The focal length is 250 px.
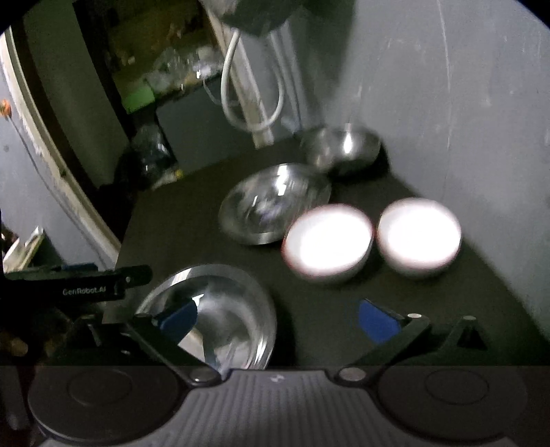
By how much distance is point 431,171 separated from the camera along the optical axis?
0.887 feet

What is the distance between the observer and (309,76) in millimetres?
501

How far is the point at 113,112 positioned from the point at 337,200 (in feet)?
6.344

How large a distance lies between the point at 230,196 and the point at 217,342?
22.4 cm

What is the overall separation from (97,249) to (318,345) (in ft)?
3.259

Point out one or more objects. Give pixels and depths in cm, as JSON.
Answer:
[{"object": "steel bowl", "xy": [341, 148], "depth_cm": 38.9}, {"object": "large steel basin", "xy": [220, 316], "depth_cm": 23.4}, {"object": "dark round table", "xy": [329, 309], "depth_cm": 22.7}, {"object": "steel plate", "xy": [275, 203], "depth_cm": 36.3}, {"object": "white hose", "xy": [226, 81], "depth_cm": 54.1}, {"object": "grey wall", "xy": [463, 103], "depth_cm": 17.2}]

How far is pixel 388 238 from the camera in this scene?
22.6cm

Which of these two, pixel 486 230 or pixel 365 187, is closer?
pixel 486 230

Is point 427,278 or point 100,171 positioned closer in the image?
point 427,278

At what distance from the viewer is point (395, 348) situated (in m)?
0.067

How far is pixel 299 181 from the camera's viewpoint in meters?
0.360

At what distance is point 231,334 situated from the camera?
21.8 cm

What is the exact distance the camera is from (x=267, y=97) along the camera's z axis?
27.42 inches

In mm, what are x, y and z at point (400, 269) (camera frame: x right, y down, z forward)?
(108, 28, 213)

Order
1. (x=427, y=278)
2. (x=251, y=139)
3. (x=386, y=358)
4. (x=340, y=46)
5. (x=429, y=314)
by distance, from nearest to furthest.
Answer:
(x=386, y=358), (x=429, y=314), (x=427, y=278), (x=340, y=46), (x=251, y=139)

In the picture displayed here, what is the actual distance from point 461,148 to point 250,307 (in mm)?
264

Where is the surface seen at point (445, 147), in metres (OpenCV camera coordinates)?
(0.182, -0.100, 0.228)

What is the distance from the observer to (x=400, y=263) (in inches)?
8.13
